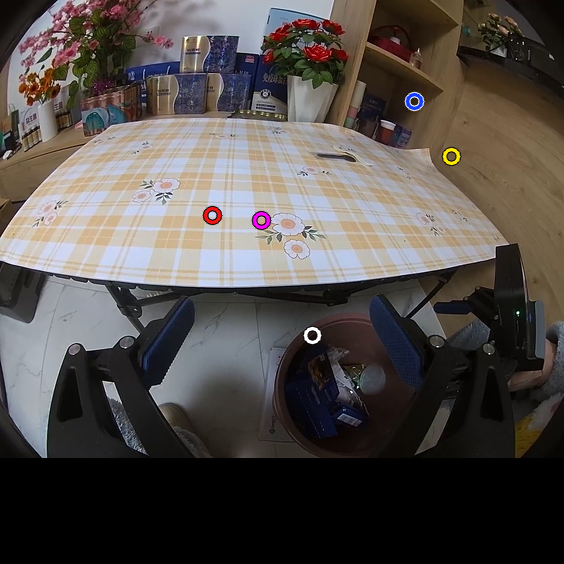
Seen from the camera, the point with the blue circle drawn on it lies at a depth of 71.7cm.
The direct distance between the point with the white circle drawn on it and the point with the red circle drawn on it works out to 24.2cm.
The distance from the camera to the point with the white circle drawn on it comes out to 32.1cm.
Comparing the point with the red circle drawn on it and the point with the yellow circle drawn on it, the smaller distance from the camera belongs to the point with the red circle drawn on it.
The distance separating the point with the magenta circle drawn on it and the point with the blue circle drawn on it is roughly 99.4cm.
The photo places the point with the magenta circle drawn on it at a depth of 24.4cm.
